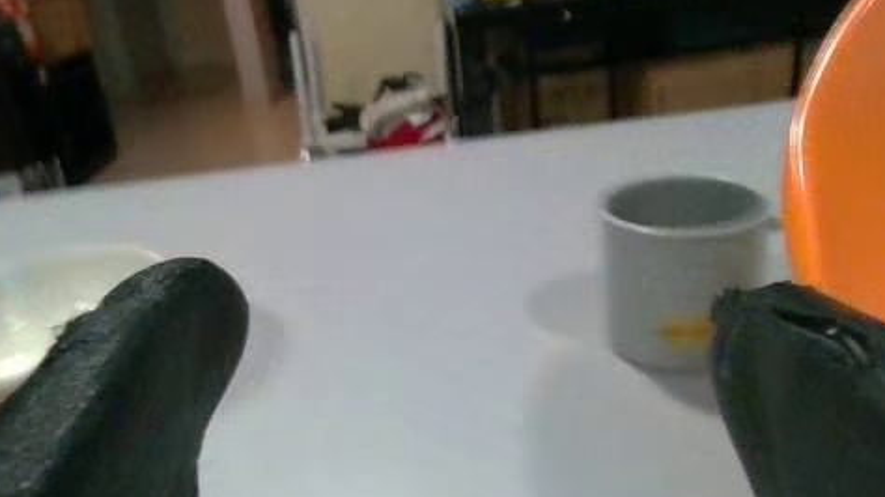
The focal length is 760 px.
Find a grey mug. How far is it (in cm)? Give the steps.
Pixel: (674, 271)
Edges: (604, 273), (764, 273)
Size in pixels = 764 - 604 = 160 px
Actual size ≈ 7.3 cm
Depth = focal length * actual size / size in pixels = 760 * 7.3 / 160 = 34.7 cm
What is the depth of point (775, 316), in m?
0.080
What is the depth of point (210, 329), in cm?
9.1
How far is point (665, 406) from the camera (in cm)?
34.9
